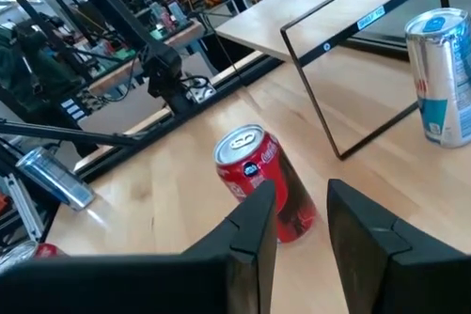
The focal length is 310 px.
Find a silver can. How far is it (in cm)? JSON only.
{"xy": [39, 164], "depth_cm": 56.5}
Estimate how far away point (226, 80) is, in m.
0.768
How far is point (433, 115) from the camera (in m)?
0.312
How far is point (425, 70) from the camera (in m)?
0.284
